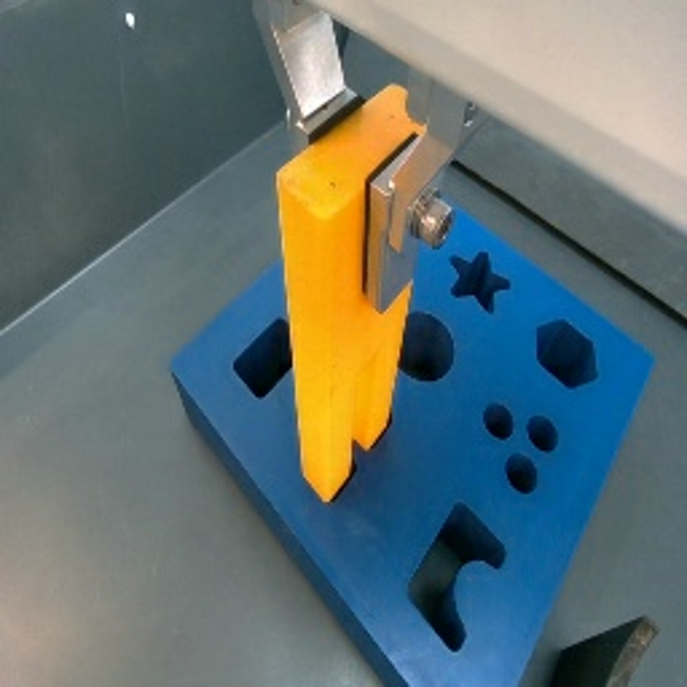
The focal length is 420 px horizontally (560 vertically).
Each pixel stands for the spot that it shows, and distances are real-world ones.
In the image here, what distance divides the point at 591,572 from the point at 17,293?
441mm

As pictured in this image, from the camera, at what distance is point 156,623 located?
240 mm

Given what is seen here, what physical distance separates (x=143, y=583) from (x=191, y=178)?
0.283 meters

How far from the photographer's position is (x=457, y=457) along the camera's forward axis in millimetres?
240

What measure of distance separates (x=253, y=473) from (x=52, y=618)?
0.441 ft

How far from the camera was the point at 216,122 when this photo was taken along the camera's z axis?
1.350 ft

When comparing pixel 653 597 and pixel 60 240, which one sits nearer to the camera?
pixel 653 597

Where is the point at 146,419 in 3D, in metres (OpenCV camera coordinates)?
(-0.136, 0.041, 0.298)

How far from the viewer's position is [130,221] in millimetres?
378

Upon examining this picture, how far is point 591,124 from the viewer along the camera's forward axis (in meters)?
0.064

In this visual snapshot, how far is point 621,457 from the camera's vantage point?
298mm

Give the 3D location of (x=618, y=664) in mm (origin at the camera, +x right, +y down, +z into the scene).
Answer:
(124, 106, 183)

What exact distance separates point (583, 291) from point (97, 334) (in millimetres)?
412

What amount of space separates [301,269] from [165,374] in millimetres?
223

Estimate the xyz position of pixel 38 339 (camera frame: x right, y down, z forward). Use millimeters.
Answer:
(-233, -2, 326)

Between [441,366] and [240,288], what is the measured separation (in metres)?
0.174

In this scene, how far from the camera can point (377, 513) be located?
8.82 inches

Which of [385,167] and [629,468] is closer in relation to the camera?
[385,167]

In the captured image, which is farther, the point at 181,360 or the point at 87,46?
the point at 87,46

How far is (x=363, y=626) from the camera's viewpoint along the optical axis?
0.655 feet

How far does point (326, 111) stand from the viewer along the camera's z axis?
0.125m

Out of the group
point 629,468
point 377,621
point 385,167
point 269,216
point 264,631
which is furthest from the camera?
point 269,216

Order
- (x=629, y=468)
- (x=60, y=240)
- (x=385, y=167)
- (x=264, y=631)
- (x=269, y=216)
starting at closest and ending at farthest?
(x=385, y=167) < (x=264, y=631) < (x=629, y=468) < (x=60, y=240) < (x=269, y=216)
